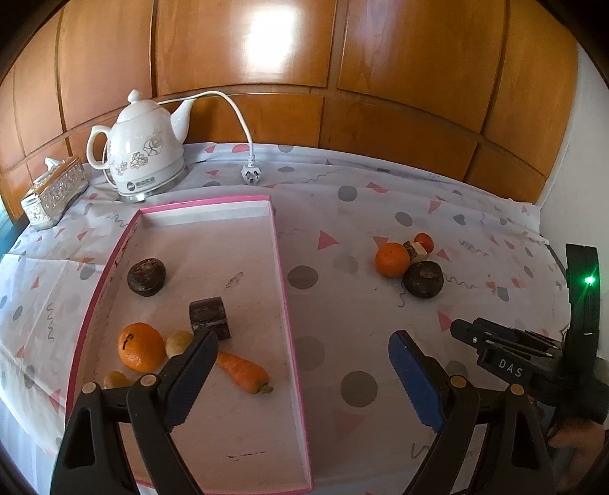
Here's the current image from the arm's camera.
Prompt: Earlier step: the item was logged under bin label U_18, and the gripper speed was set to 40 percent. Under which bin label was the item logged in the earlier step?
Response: The item was logged under bin label U_18.

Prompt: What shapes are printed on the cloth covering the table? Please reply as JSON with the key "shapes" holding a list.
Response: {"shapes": ["dots", "triangles", "squiggles"]}

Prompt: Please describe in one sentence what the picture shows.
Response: A table covered with a patterned cloth holds a pink-rimmed tray containing several food-like items, with a few more items on the cloth, a white teapot-shaped kettle behind the tray, and dark gripper parts in the foreground.

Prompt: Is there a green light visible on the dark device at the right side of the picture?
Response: Yes, a green light is visible on the dark device at the right.

Prompt: Can you tell me whether pixel (179, 97) or pixel (428, 298) is closer to the camera? Use a full sentence.
Response: When pixel (179, 97) and pixel (428, 298) are compared by distance to the camera, the closer is pixel (428, 298).

